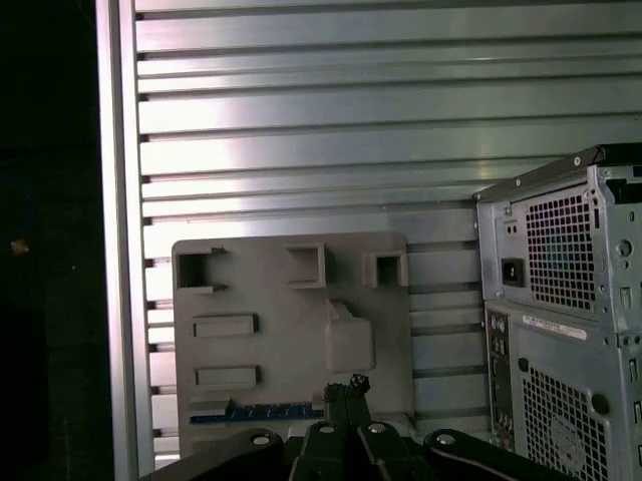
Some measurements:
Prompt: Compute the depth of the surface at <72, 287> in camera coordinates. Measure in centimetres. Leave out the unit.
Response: 117.6

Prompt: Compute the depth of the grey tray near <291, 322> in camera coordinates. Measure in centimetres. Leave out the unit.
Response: 36.5

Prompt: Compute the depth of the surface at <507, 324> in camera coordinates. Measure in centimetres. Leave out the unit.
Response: 32.6

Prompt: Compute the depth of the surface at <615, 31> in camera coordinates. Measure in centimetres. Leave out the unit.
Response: 38.4

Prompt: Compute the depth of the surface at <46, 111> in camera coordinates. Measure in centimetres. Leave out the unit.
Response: 119.8

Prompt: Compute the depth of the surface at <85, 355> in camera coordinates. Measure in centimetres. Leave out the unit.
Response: 116.6

